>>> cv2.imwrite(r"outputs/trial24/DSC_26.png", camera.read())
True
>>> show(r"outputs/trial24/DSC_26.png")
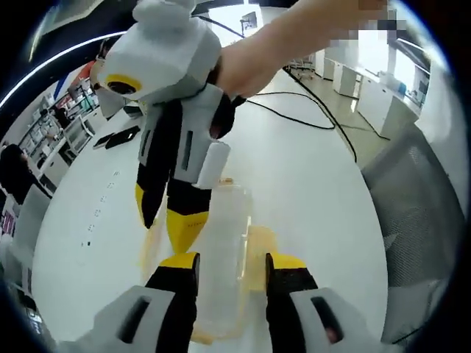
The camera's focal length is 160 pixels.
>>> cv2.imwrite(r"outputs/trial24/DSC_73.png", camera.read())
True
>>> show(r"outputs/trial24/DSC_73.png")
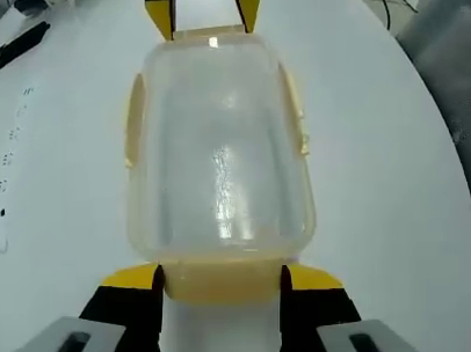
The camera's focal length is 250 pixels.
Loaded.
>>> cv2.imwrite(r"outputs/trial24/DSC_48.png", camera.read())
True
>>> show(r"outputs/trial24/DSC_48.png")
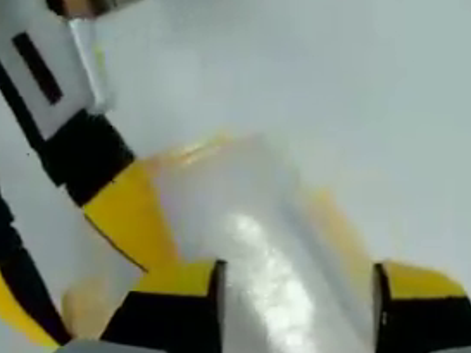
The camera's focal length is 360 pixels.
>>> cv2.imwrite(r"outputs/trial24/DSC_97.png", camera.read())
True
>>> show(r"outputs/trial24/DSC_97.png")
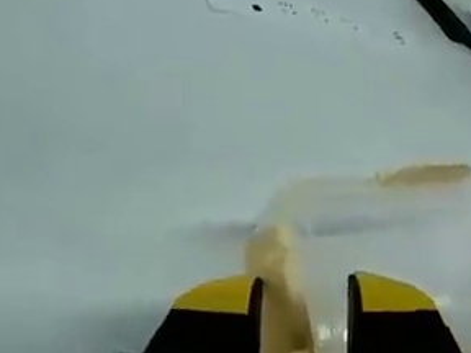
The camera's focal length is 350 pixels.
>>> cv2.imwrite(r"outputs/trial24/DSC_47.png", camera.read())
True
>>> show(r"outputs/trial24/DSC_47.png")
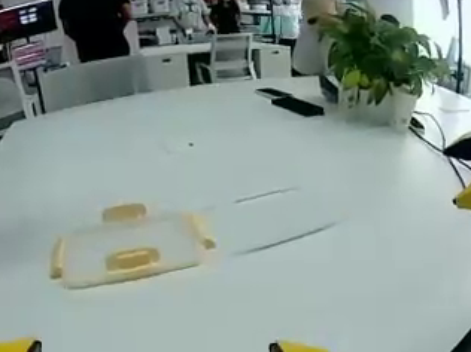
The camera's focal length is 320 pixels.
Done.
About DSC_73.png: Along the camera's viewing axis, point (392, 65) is 10 in out.
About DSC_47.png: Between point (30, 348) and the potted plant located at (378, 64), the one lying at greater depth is the potted plant located at (378, 64).
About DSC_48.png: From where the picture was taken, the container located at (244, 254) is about 9 in away.
